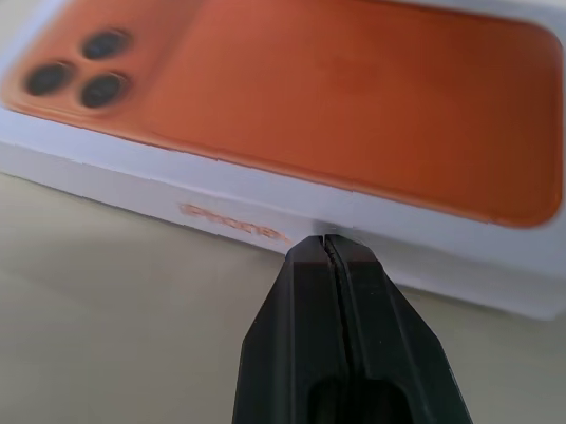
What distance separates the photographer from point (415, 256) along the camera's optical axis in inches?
3.62

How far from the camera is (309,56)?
0.110 metres

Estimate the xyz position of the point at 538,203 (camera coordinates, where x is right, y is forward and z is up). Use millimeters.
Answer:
(56, 90, 2)

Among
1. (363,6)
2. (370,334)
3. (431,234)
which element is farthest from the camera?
(363,6)

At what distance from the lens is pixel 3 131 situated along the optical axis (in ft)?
0.346

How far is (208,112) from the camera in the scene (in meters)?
0.103

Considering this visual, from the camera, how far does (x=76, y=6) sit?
12.5 centimetres

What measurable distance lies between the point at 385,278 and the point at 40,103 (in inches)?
3.83

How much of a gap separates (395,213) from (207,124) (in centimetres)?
4.9

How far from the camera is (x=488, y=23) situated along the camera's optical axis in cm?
11.5

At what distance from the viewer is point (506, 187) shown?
3.60 inches

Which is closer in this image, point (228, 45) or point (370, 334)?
point (370, 334)

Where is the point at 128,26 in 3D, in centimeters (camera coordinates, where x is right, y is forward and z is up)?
(-4.4, 11.8, 5.3)

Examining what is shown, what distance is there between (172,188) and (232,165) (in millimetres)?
15

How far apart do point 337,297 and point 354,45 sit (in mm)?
74

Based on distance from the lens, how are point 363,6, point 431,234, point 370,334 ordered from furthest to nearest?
1. point 363,6
2. point 431,234
3. point 370,334

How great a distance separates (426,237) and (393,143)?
0.94 inches

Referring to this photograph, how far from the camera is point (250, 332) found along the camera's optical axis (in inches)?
2.59

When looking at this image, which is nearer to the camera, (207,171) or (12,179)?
(207,171)

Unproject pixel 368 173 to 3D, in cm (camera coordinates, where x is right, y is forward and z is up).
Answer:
(1.9, 9.3, 0.9)

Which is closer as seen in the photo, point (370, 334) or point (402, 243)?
point (370, 334)

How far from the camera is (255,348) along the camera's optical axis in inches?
2.45
